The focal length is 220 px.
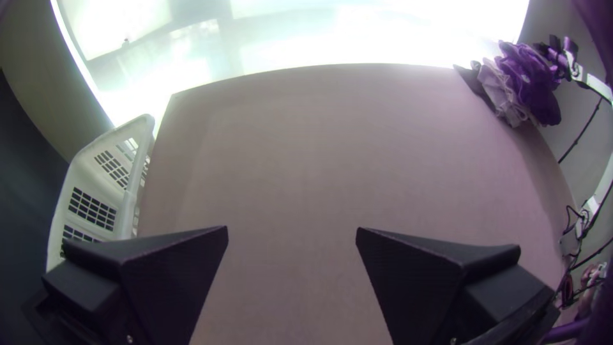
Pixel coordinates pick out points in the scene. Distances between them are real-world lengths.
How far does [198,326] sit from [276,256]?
0.149 metres

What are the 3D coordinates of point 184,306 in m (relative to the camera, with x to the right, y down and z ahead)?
(-0.039, 0.048, 0.064)

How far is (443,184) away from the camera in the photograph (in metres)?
0.314

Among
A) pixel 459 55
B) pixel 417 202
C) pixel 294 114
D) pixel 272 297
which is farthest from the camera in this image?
pixel 459 55

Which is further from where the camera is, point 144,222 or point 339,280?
point 144,222

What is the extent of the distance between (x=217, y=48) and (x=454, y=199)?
68.2 cm

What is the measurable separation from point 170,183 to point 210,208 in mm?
100

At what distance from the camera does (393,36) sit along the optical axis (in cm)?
55.8

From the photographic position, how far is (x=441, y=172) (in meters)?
0.327

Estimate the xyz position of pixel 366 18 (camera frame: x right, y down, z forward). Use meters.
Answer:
(0.227, -0.478, 0.510)

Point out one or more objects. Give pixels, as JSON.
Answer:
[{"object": "white basket", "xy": [96, 173]}]

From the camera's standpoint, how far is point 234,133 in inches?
15.78

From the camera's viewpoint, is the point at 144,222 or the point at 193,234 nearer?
the point at 193,234

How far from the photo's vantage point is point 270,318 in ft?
0.760

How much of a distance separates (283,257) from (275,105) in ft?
0.986

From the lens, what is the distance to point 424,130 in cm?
38.3

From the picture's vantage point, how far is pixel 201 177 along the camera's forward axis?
351 mm

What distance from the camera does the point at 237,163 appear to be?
36.2cm
